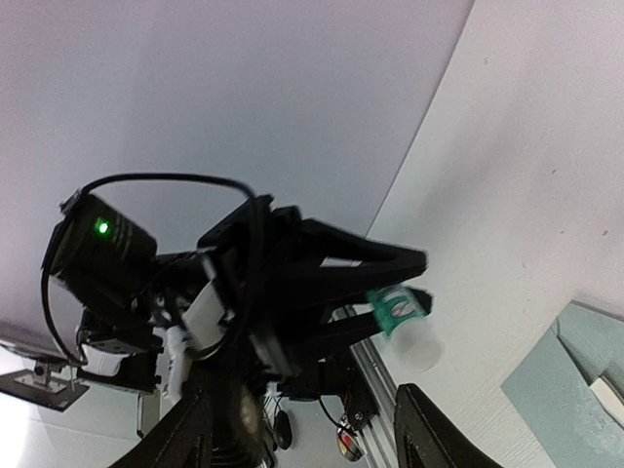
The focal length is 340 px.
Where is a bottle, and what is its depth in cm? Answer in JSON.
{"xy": [404, 322], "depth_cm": 12.9}
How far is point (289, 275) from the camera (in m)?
0.160
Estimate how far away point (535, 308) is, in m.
0.308
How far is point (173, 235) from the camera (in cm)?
56.0
